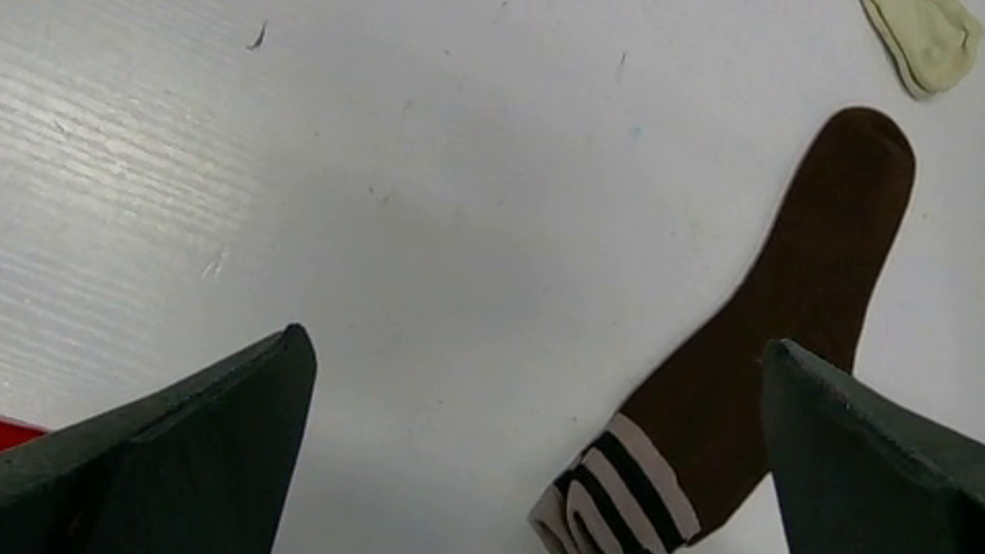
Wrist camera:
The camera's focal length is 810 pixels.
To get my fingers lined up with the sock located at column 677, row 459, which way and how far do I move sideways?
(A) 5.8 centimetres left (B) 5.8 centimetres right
(B)

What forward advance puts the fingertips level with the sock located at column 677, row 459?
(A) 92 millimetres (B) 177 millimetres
(A)

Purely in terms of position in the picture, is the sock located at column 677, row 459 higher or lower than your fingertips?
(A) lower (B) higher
(A)

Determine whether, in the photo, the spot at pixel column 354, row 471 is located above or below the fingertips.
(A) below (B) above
(A)

